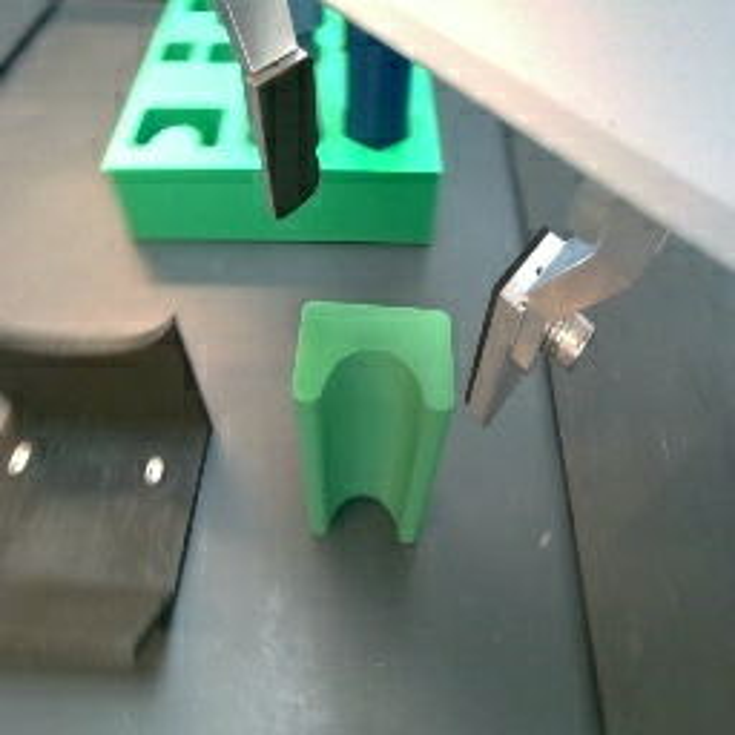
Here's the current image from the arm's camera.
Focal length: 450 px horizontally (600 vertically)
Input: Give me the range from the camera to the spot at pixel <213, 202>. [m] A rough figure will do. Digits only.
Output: 0.32
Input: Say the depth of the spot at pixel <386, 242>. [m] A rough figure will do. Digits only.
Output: 0.34
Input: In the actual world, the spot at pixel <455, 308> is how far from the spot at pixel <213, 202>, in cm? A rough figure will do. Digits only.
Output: 18
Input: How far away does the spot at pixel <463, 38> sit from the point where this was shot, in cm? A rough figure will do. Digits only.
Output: 8
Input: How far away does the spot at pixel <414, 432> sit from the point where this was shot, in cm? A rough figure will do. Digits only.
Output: 18
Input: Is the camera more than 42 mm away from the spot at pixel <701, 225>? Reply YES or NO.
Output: YES
